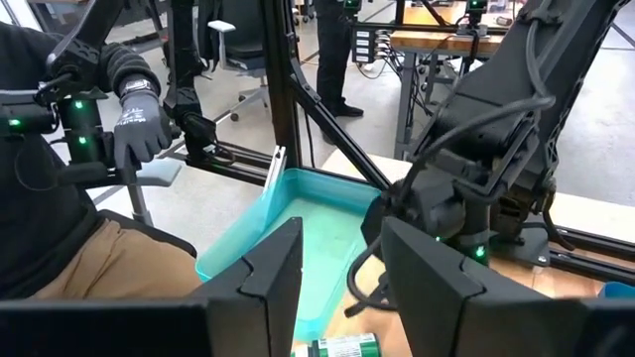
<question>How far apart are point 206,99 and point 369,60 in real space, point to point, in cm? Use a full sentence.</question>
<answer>Measured point to point, point 206,99 and point 369,60 are 201.0 cm apart.</answer>
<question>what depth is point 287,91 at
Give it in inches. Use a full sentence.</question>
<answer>Point 287,91 lies at roughly 19.9 in from the camera.</answer>
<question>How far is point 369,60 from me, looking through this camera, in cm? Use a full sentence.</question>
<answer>Point 369,60 has a depth from the camera of 182.6 cm.</answer>
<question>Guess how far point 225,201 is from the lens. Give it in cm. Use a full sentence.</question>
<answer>The z-distance from the camera to point 225,201 is 191.8 cm.</answer>
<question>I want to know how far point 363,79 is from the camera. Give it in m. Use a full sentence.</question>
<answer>Relative to the camera, point 363,79 sits at a depth of 3.370 m.</answer>
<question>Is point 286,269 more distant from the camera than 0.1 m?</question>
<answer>No.</answer>
